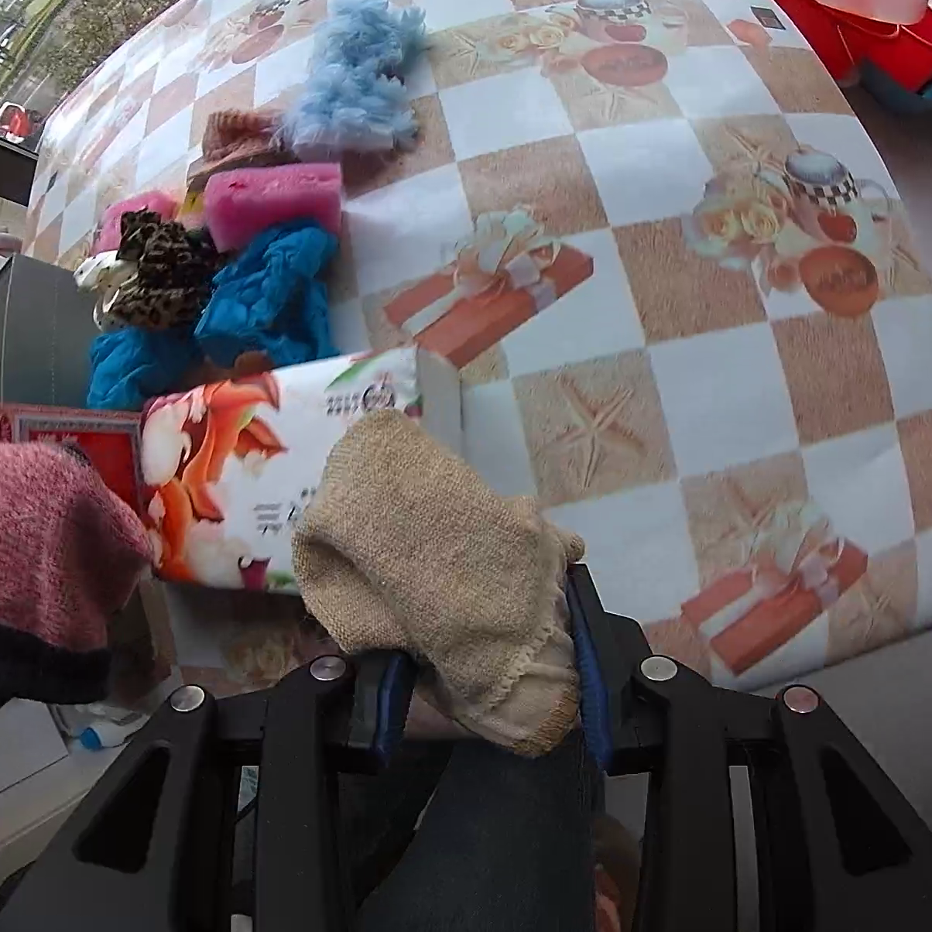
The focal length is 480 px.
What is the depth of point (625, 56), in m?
0.21
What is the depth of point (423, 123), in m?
0.23
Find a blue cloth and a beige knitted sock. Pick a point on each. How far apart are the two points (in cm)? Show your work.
Blue cloth: at (267, 304), depth ≈ 18.8 cm
Beige knitted sock: at (409, 556), depth ≈ 8.0 cm
Gap across the image ≈ 12.1 cm
Depth gap = 18.8 - 8.0 = 10.8 cm
Total distance = √(gap across the image² + depth gap²) = √(12.1² + 10.8²) = 16.2 cm
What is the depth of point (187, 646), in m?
0.26
